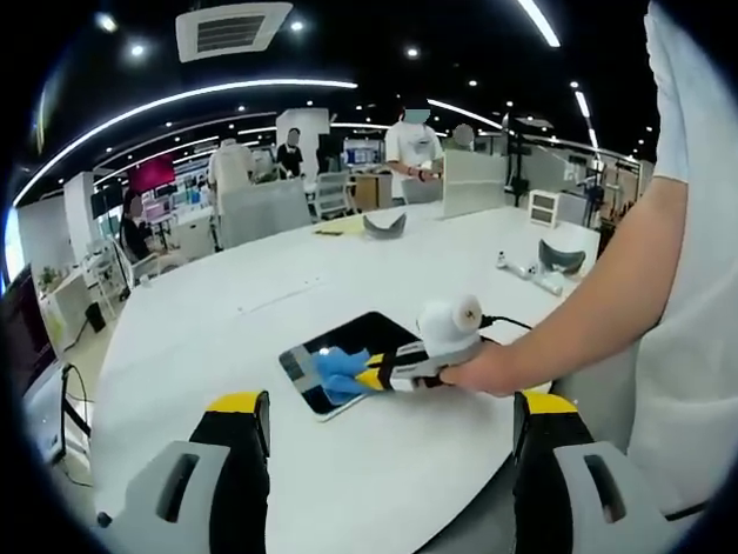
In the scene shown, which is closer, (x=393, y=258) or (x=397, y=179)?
(x=393, y=258)

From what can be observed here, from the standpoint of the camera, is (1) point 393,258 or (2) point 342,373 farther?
(1) point 393,258

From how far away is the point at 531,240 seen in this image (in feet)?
3.081

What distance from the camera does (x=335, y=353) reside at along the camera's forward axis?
14.56 inches

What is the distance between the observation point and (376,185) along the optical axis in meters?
4.671

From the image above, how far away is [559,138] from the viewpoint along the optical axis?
387.3 centimetres

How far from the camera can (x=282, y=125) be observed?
4.983 metres

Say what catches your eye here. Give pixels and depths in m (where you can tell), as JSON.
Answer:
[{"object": "dark rectangular mirror", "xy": [370, 332]}, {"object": "white table", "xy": [230, 314], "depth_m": 0.551}]

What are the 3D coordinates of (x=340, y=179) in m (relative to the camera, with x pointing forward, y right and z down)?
(3.130, -0.395, -1.293)

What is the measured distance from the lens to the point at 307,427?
0.293 m

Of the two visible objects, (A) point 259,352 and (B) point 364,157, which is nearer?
(A) point 259,352

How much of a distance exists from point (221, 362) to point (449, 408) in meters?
0.415

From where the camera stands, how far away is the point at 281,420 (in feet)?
0.991

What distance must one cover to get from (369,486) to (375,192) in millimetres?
4917

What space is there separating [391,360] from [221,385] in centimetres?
30.4

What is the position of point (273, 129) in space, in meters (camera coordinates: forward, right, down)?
(5.586, -2.665, -3.987)

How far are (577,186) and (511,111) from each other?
2251 mm

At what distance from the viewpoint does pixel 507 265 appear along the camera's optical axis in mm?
678
